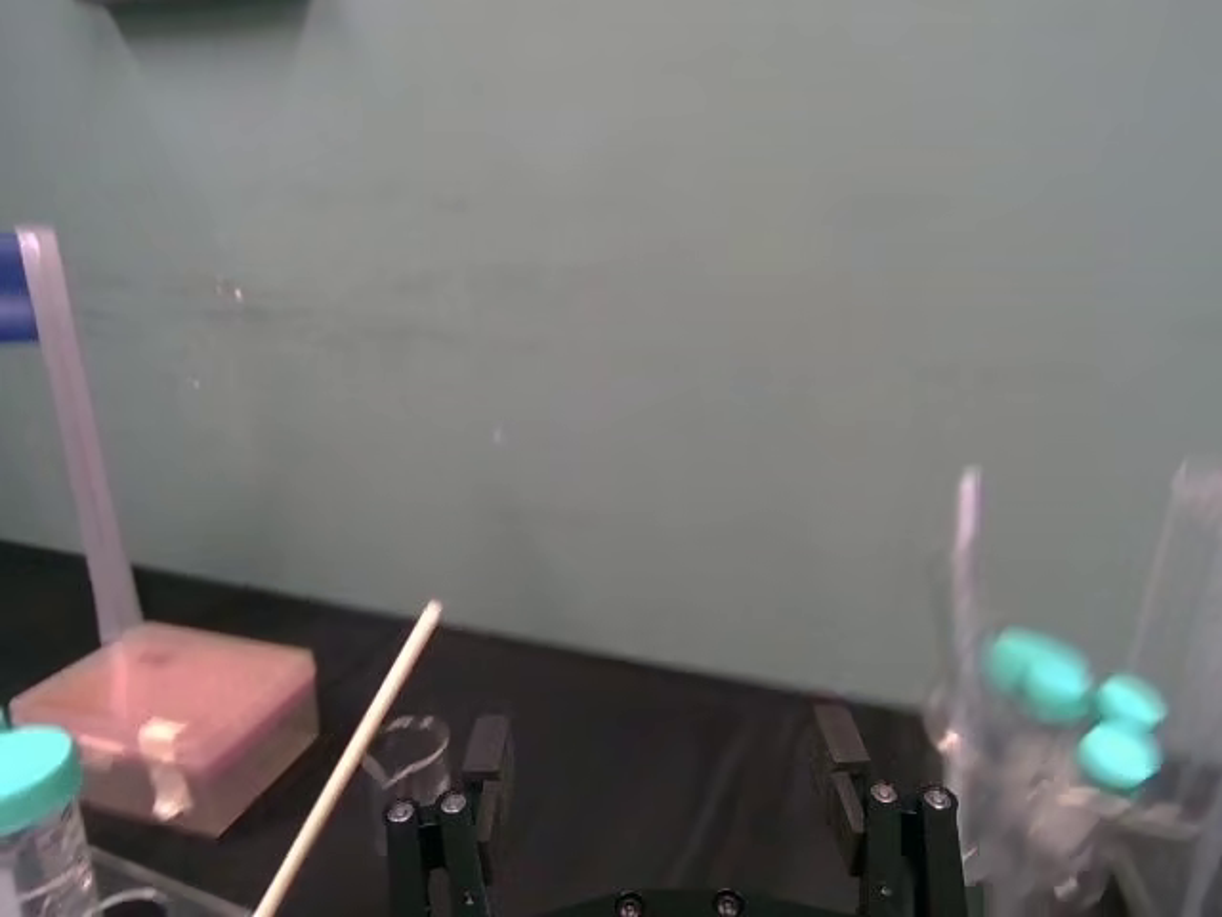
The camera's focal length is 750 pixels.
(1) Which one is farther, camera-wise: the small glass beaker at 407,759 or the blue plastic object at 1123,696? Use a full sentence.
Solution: From the camera's viewpoint, the farther of the small glass beaker at 407,759 and the blue plastic object at 1123,696 is the small glass beaker.
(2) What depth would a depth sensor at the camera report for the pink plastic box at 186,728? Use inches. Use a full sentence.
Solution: In this image, the depth of the pink plastic box at 186,728 is roughly 13.8 in.
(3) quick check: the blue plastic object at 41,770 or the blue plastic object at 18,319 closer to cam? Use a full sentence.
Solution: Of the blue plastic object at 41,770 and the blue plastic object at 18,319, the camera is closer to the blue plastic object at 41,770.
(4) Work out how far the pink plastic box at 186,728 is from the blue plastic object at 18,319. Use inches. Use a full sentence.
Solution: A straight line from the pink plastic box at 186,728 to the blue plastic object at 18,319 would be 12.1 in long.
